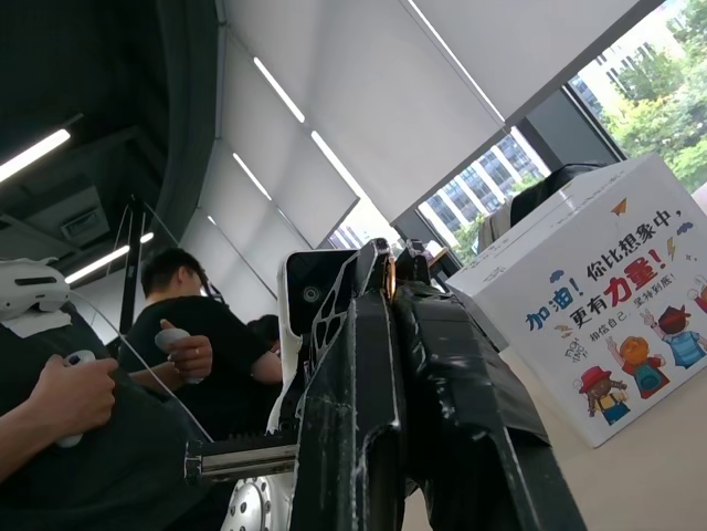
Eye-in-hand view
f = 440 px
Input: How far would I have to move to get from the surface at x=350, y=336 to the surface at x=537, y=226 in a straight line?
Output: ~12.2 inches
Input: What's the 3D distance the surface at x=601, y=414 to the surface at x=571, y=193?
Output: ~6.6 inches
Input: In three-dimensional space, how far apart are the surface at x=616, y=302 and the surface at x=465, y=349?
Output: ~10.5 inches
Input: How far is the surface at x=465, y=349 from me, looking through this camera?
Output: ~2.6 inches
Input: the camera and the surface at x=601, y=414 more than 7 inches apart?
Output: Yes
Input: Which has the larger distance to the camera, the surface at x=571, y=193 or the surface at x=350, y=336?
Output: The surface at x=571, y=193
